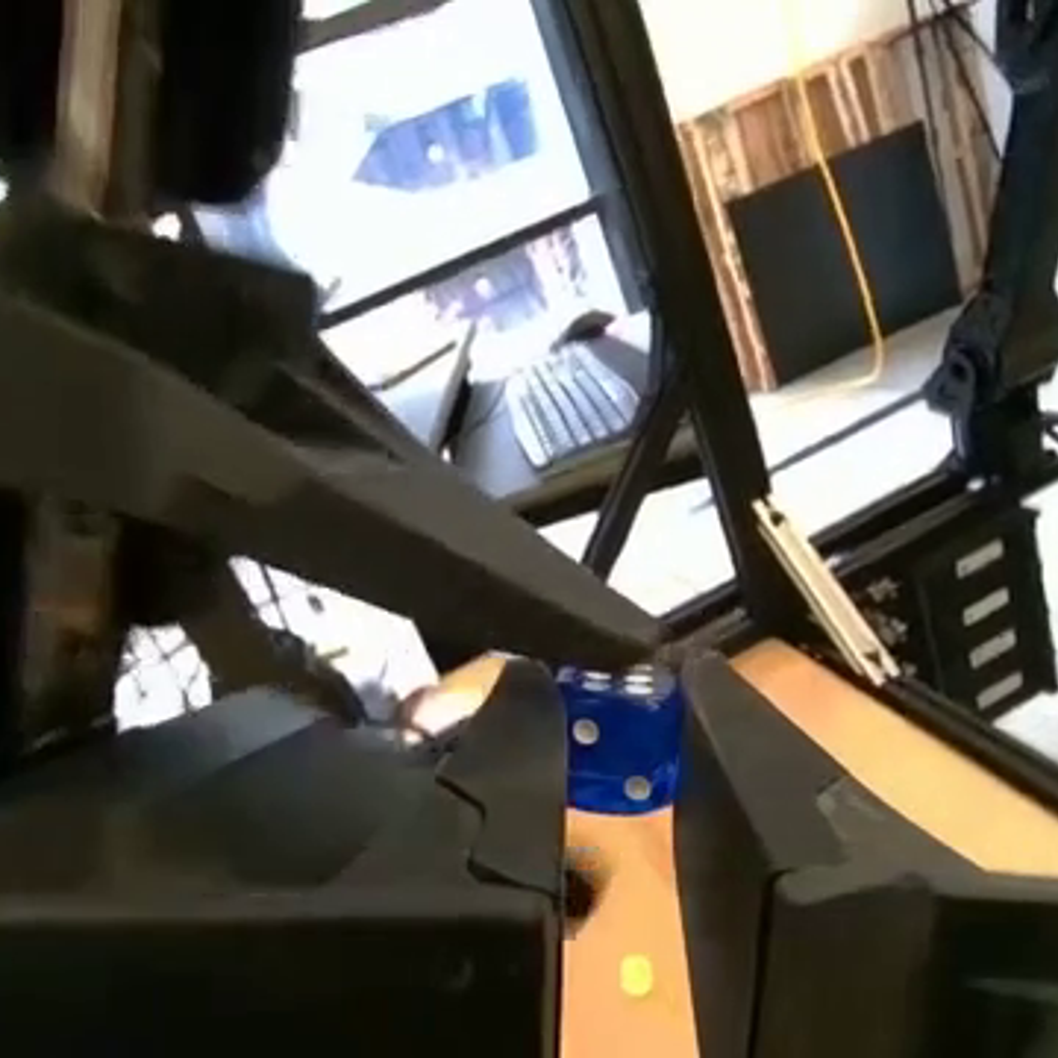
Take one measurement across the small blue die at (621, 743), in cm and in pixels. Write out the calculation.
Physical size ≈ 1.4 cm
Edges: (619, 675), (624, 813)
Size in pixels = √((624 − 619)² + (813 − 675)²) = 138 px
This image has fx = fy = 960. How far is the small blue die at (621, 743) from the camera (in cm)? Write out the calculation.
Depth = focal length × physical size / size in pixels = 960 × 1.4 / 138 = 9.7 cm
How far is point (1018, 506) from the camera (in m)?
0.800
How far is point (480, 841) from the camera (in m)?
0.065
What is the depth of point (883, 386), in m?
3.452
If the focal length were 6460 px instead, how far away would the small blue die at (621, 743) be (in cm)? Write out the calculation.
Depth = focal length × physical size / size in pixels = 6460 × 1.4 / 138 = 65.5 cm
